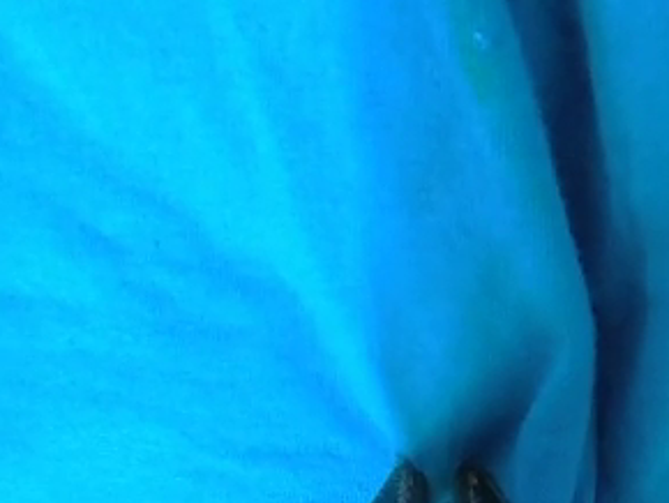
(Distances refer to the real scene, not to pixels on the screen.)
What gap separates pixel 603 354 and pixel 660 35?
4.3cm

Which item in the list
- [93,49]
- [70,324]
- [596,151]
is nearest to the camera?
[596,151]

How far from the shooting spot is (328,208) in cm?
13.0

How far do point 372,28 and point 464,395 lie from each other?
52 mm

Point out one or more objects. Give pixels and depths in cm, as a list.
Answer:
- blue fabric (118, 224): 15.2 cm

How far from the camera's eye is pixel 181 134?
5.44 inches

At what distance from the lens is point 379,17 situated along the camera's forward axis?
116 mm

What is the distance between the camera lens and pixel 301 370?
0.146m

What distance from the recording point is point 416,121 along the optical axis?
0.119m

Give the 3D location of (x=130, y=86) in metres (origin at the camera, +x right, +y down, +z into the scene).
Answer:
(-0.029, -0.023, 0.139)

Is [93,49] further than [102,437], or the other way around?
[102,437]

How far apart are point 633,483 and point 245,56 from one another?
0.081 meters

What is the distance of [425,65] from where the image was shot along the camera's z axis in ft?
0.381

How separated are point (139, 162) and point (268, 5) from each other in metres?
0.035

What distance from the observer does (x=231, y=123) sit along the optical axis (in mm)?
133

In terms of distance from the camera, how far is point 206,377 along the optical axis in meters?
0.156

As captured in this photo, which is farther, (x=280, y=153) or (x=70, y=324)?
(x=70, y=324)

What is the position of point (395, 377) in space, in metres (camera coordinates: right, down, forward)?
(0.009, 0.019, 0.134)
